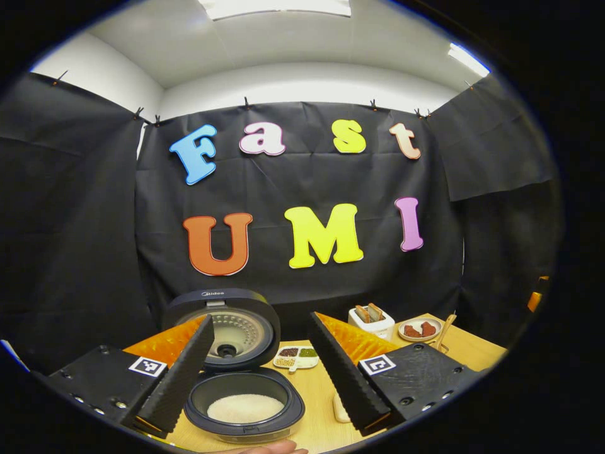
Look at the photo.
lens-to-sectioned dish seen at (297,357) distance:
554 mm
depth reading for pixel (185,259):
745 mm
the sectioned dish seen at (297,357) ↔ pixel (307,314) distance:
246 mm
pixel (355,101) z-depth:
993 mm
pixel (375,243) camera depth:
848 mm
